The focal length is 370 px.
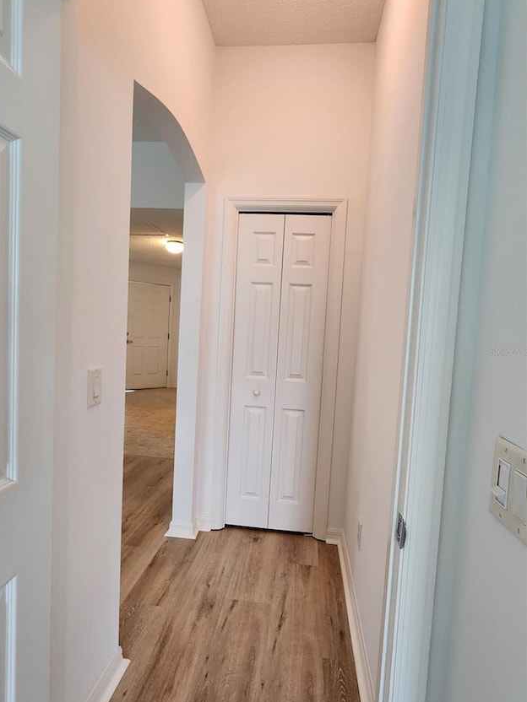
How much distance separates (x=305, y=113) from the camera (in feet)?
7.30

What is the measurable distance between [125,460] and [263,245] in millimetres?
2523

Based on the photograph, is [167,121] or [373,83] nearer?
[167,121]

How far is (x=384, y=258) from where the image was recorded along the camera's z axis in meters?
1.55

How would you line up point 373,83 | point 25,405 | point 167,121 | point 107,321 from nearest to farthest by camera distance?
1. point 25,405
2. point 107,321
3. point 167,121
4. point 373,83

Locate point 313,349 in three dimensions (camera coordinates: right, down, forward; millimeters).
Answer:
(319, -7, 2345)

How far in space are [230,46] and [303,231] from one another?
119 centimetres

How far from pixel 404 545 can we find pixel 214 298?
72.6 inches

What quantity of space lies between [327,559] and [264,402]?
1.00m

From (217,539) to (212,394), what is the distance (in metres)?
0.91

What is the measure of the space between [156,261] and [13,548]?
6.35 meters

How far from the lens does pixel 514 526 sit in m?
0.54

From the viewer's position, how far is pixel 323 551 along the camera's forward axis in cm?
225

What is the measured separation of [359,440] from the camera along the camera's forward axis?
189 cm

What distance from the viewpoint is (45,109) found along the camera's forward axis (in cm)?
71

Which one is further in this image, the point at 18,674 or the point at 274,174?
the point at 274,174

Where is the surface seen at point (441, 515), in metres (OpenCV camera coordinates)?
(0.36, 0.34, 0.75)

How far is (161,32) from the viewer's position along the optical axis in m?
1.48

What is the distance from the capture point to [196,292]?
2.22 m

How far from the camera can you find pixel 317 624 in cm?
168

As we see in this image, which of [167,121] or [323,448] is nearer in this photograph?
[167,121]

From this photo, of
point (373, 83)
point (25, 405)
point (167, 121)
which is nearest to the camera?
point (25, 405)

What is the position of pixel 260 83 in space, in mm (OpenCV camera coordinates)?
(-18, -1627, 2245)
